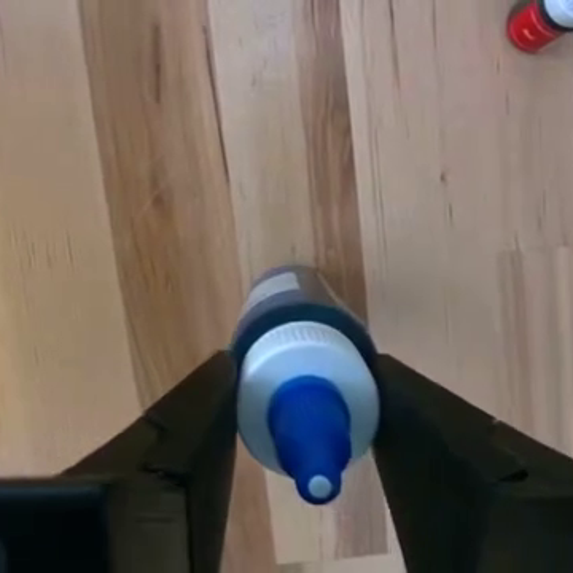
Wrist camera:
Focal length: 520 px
Q: What distance is the blue cap near <301, 390> from the camera at (inches)?
A: 3.4 inches
Q: What distance is the pale shoulder near <250, 374> from the camera at (inches)?
A: 3.5 inches
Q: Judging by the image, how wide do you think the blue cap near <301, 390> is (inches)?
A: 0.5 inches
